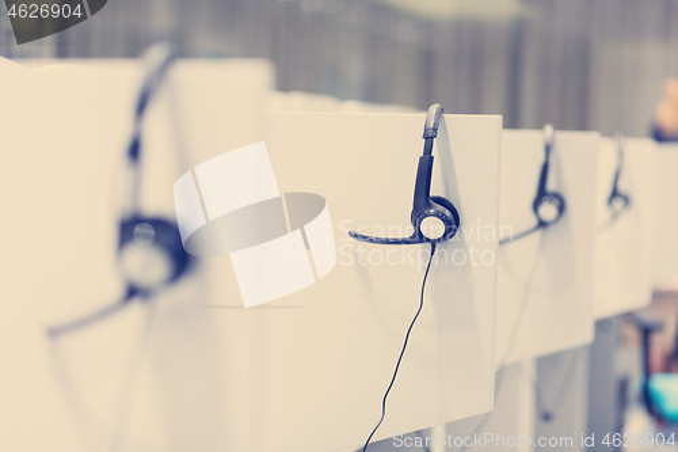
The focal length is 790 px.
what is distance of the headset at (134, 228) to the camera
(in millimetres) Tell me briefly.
Around 599 millimetres.
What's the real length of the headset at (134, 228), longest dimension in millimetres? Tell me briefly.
200 millimetres end to end.
